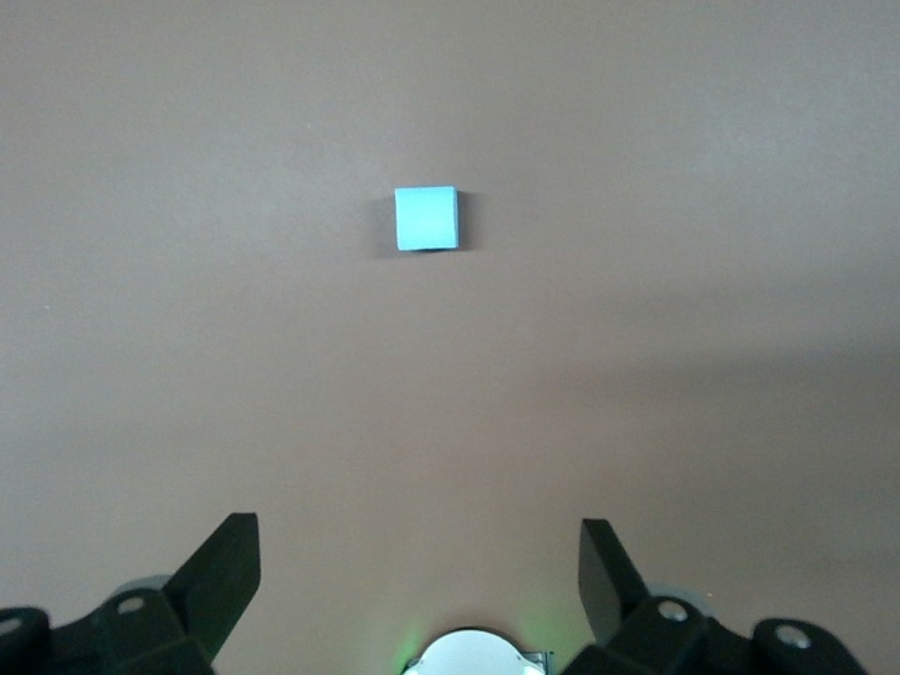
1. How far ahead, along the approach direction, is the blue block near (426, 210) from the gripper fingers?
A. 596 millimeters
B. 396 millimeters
B.
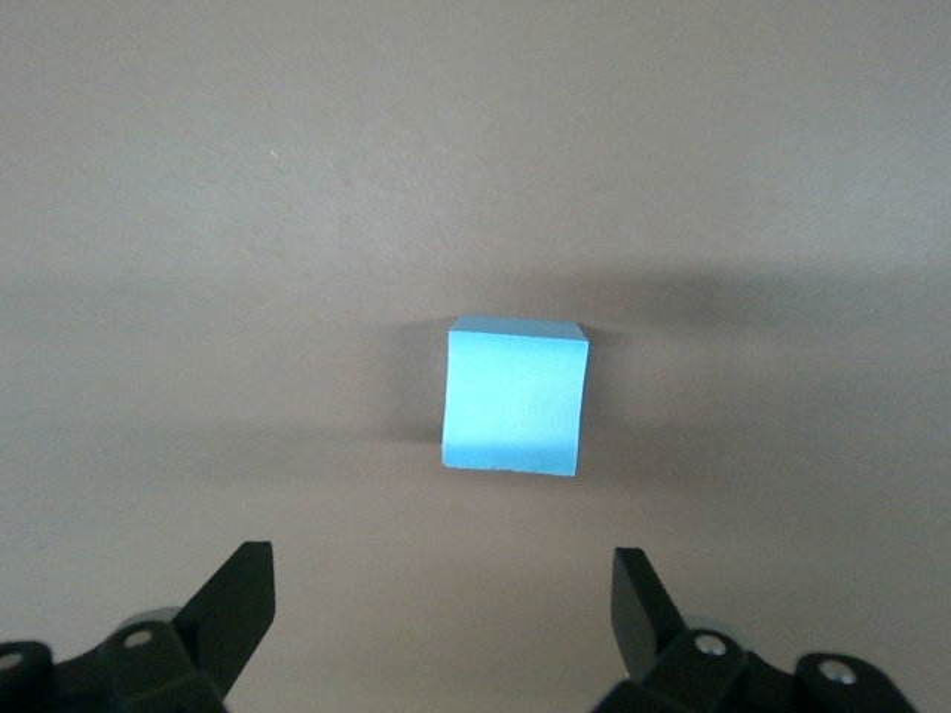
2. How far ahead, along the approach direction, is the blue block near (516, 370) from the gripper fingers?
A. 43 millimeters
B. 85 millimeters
B.
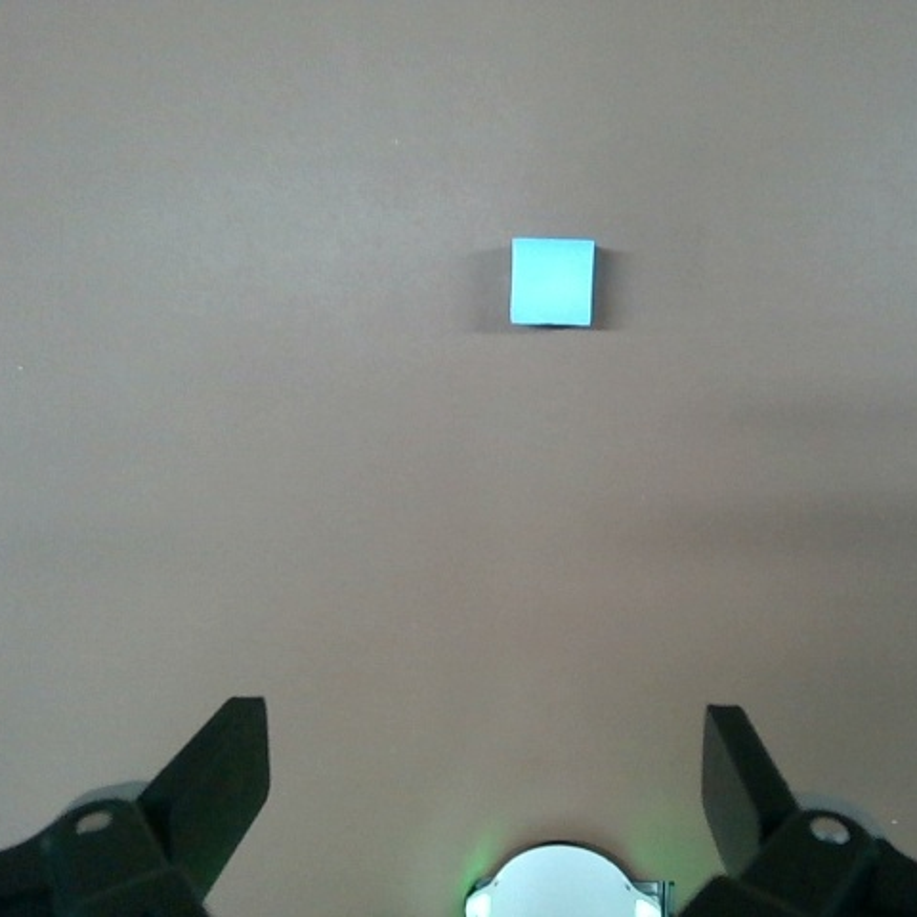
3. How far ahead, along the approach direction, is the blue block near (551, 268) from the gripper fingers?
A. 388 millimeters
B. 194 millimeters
A.
